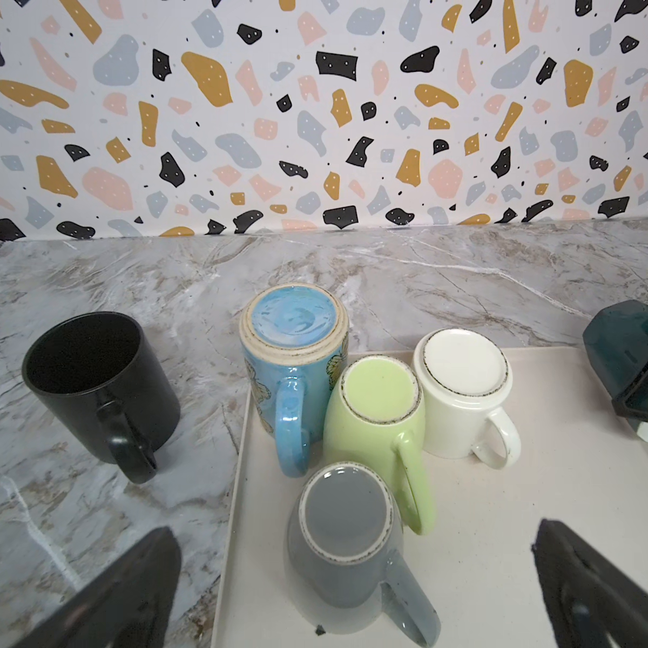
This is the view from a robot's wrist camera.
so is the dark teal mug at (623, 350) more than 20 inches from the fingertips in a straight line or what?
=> No.
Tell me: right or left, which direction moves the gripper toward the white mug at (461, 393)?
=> Right.
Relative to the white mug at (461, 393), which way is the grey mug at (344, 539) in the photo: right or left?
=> Left.
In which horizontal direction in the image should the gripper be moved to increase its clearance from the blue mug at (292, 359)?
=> Right.
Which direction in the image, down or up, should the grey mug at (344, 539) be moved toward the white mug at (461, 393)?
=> Up.
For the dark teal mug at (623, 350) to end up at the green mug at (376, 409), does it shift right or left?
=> Left.
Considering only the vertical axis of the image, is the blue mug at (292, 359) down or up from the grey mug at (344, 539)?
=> Up.
